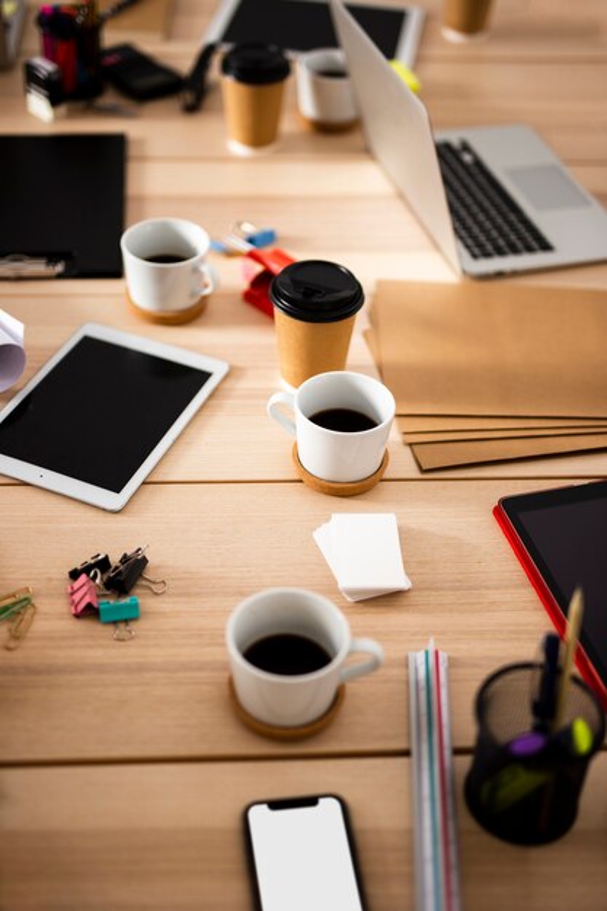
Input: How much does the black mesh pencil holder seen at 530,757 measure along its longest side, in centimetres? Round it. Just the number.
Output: 12
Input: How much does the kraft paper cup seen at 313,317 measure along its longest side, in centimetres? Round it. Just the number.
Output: 11
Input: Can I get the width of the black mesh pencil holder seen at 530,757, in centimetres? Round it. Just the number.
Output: 8
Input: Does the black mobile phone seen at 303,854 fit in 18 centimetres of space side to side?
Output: yes
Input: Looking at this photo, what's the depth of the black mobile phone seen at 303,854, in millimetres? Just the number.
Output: 1144
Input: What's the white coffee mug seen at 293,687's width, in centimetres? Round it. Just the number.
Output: 10
